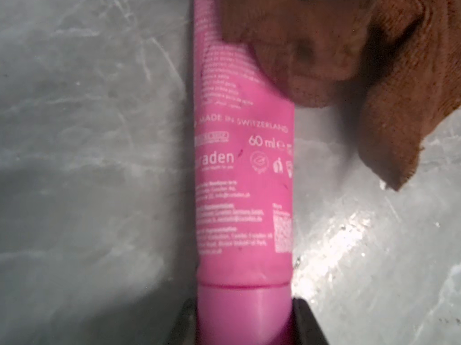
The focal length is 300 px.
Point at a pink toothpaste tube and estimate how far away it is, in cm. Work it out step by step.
Location: (245, 116)
Edges: (195, 176), (292, 175)
Size in the image = sqrt((292 - 195)^2 + (176 - 175)^2) = 97 px
Actual size ≈ 3.1 cm
Depth = focal length * actual size / size in the image = 300 * 3.1 / 97 = 9.6 cm
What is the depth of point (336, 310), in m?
0.11
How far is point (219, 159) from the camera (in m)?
0.09
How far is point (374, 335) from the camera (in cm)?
11.3
